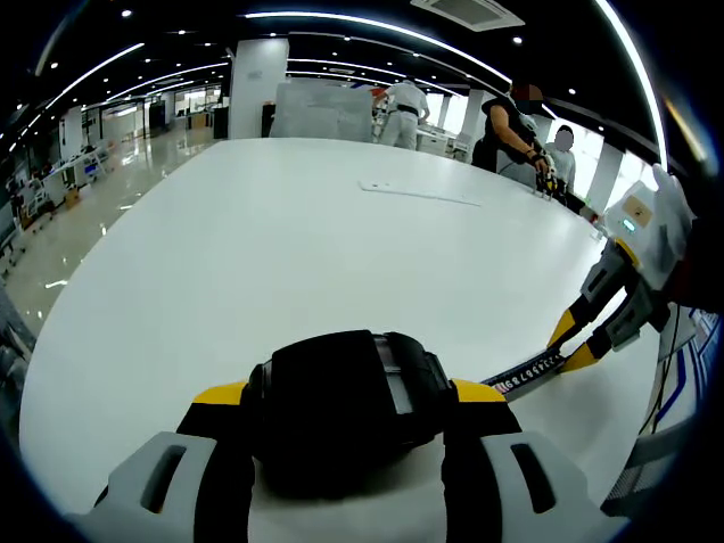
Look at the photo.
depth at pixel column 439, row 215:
41 cm
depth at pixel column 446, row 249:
32 cm
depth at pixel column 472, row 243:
35 cm
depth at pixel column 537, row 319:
24 cm
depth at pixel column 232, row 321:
17 cm
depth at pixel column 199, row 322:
16 cm
